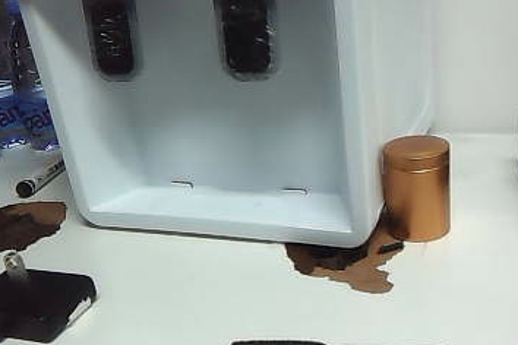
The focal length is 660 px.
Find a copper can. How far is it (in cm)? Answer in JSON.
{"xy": [414, 173], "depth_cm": 45.2}
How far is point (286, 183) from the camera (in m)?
0.509
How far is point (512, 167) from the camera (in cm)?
55.8
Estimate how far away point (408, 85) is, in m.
0.549
